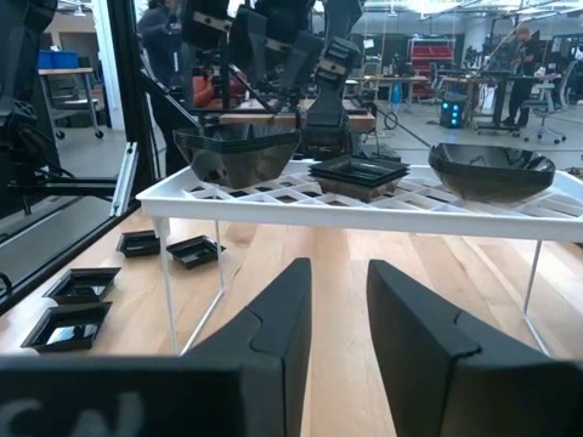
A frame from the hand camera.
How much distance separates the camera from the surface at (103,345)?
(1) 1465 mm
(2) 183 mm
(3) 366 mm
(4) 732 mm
3
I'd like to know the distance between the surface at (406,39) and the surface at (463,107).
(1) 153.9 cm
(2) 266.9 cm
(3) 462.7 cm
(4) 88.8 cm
4
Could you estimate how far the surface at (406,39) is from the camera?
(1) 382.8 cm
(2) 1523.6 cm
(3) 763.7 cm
1
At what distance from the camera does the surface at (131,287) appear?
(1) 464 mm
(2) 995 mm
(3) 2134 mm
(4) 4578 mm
1
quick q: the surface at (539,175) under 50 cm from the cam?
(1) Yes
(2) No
1
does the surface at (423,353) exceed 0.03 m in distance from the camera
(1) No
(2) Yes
2
